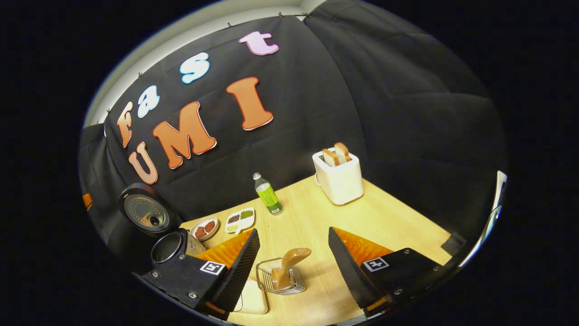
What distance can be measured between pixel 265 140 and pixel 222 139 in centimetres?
22.6

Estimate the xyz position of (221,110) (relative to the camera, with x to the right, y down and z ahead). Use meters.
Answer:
(-0.350, -0.324, 0.615)

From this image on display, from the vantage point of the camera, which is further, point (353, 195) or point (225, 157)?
point (225, 157)

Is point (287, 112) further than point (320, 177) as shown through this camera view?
Yes

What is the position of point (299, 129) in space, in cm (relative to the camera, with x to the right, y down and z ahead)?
(4.7, -22.0, 73.1)

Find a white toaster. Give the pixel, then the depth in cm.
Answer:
(338,179), 40.6 cm

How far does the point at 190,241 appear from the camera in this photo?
1.096 ft

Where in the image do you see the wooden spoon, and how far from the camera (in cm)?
[291,262], 15.0 cm

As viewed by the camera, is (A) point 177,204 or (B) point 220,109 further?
(A) point 177,204

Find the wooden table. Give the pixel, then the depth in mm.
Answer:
[389,213], 317 mm

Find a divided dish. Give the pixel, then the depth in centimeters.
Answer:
(239, 220), 59.5 centimeters

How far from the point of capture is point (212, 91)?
0.566 m

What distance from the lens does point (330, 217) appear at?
0.420 meters

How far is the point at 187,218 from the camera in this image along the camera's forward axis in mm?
795

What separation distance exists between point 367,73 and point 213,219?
1.192 metres

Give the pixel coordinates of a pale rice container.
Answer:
[252,298]

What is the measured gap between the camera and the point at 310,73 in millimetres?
626

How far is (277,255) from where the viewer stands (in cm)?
34.6

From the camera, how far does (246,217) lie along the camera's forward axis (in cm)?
60.4

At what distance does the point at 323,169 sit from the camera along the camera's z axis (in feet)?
1.455

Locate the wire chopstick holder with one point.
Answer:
(280, 280)

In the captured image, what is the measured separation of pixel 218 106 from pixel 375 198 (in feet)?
2.684

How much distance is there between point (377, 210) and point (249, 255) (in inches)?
15.15
